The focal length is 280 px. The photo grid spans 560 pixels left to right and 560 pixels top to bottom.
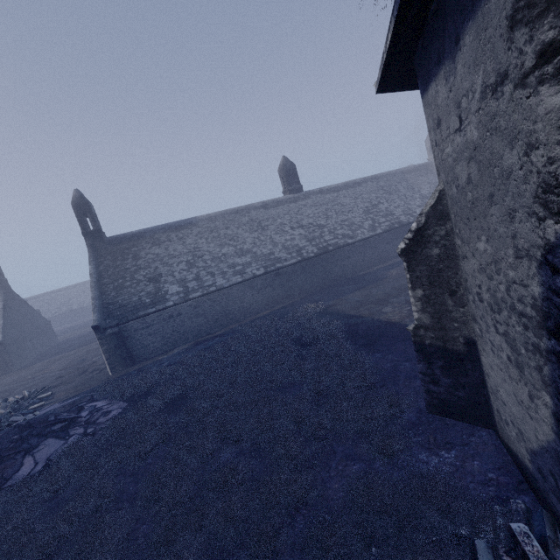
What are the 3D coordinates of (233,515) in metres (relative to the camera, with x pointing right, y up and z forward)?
(-0.91, -4.61, 5.47)

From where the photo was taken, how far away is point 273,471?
643 centimetres

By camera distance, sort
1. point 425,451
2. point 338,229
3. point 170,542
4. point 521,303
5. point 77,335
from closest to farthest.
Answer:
point 521,303 → point 170,542 → point 425,451 → point 338,229 → point 77,335

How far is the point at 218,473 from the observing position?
6.13m

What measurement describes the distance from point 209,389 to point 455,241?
9.60 metres

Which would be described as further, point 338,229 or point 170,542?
point 338,229

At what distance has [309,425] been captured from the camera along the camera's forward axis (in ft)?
24.0

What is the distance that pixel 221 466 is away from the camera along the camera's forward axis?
260 inches

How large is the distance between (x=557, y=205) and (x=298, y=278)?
20556 millimetres

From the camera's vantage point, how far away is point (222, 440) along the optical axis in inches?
314

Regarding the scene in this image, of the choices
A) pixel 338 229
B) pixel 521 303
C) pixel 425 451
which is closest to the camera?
pixel 521 303

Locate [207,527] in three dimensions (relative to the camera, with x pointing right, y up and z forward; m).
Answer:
(-1.35, -4.61, 5.22)

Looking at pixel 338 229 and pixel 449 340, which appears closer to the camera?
pixel 449 340

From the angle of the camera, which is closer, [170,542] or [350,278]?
[170,542]

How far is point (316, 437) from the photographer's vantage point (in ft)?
22.7

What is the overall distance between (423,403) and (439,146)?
19.6 feet

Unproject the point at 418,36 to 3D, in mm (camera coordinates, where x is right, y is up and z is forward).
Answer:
(2088, 3668, 4215)

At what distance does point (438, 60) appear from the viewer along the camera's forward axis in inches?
155

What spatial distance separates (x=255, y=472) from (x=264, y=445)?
0.62 m

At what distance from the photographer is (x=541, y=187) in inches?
97.4

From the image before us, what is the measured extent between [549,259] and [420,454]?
194 inches

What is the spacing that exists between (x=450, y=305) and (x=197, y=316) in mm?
16908

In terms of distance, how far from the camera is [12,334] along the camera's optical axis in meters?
29.9
